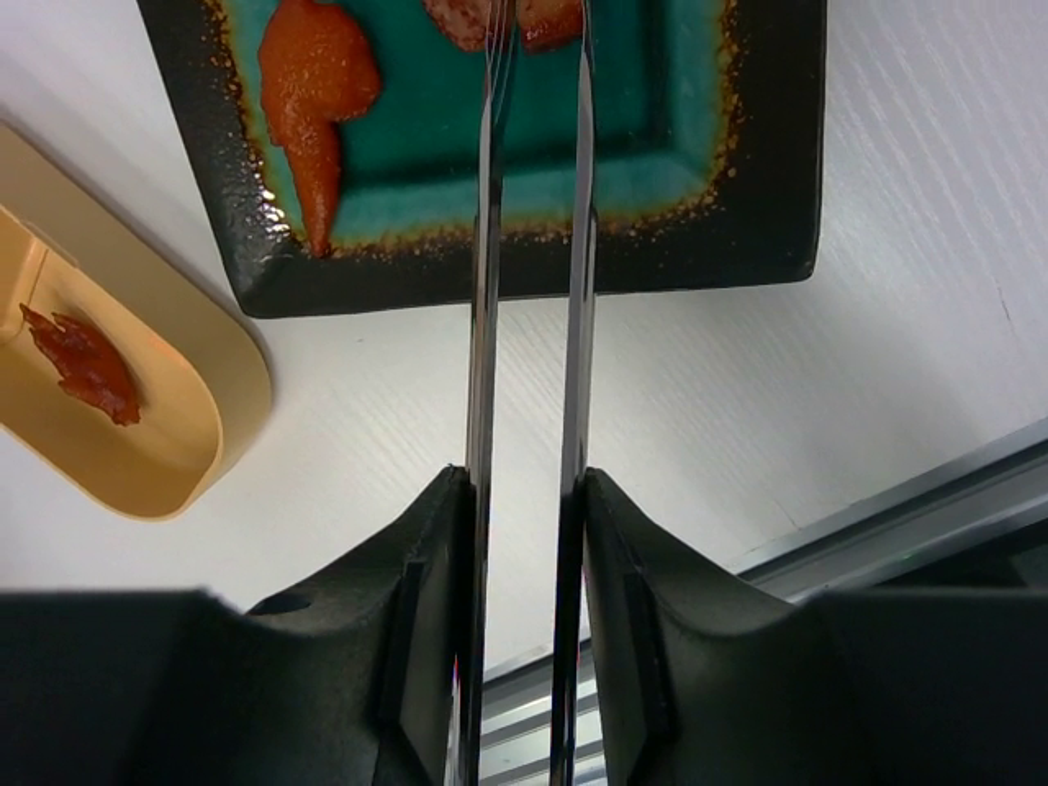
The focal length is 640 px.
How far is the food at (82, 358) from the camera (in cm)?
27.3
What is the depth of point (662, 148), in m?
0.20
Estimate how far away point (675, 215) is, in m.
0.20
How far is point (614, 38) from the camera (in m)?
0.19
